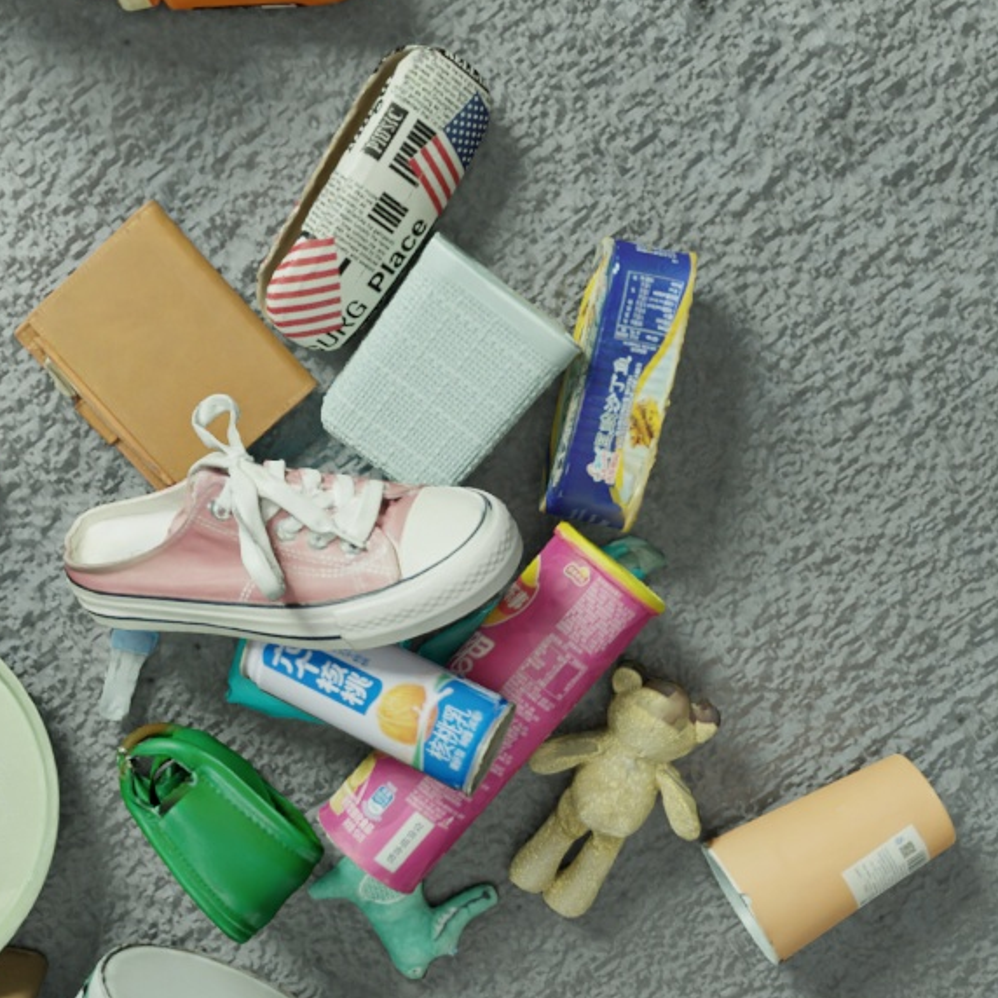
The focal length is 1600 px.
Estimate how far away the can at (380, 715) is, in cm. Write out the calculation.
Edge pixels: (247, 642), (488, 760)
Physical size across the line of sight ≈ 13.6 cm
Apparent size = √((488 − 247)² + (760 − 642)²) = 268 px
Depth = focal length × physical size / apparent size = 1600 × 13.6 / 268 = 81.2 cm
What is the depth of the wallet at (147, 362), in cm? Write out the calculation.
Edge pixels: (86, 257), (252, 442)
Physical size across the line of sight ≈ 13.3 cm
Apparent size = √((252 − 86)² + (442 − 257)²) = 249 px
Depth = focal length × physical size / apparent size = 1600 × 13.3 / 249 = 85.5 cm
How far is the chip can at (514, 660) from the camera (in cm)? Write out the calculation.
Edge pixels: (615, 561), (357, 866)
Physical size across the line of sight ≈ 21.6 cm
Apparent size = √((615 − 357)² + (866 − 561)²) = 399 px
Depth = focal length × physical size / apparent size = 1600 × 21.6 / 399 = 86.6 cm
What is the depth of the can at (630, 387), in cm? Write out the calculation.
Edge pixels: (648, 249), (585, 526)
Physical size across the line of sight ≈ 14.8 cm
Apparent size = √((648 − 585)² + (526 − 249)²) = 284 px
Depth = focal length × physical size / apparent size = 1600 × 14.8 / 284 = 83.4 cm
